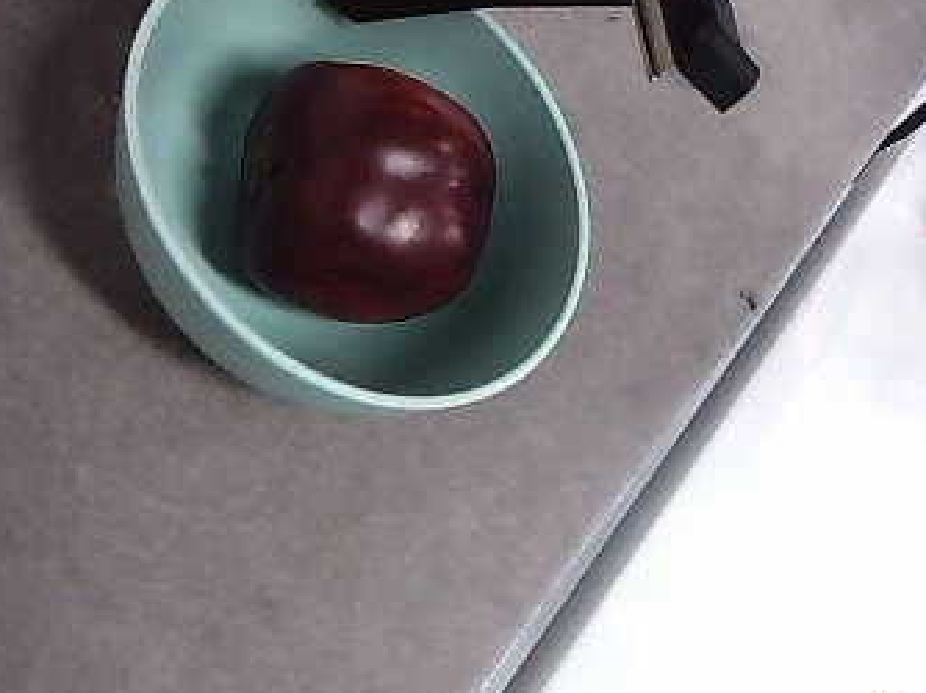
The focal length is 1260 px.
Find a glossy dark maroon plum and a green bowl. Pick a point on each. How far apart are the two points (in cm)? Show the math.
Glossy dark maroon plum: pixel (367, 167), depth: about 28.8 cm
Green bowl: pixel (237, 18), depth: about 31.2 cm
Offset in the image plane: about 5.5 cm
Depth offset = 31.2 - 28.8 = 2.4 cm
Distance = sqrt(offset in the image plane^2 + depth offset^2) = sqrt(5.5^2 + 2.4^2) = 6.0 cm
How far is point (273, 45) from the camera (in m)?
0.33
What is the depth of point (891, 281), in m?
0.47
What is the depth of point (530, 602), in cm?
35.5
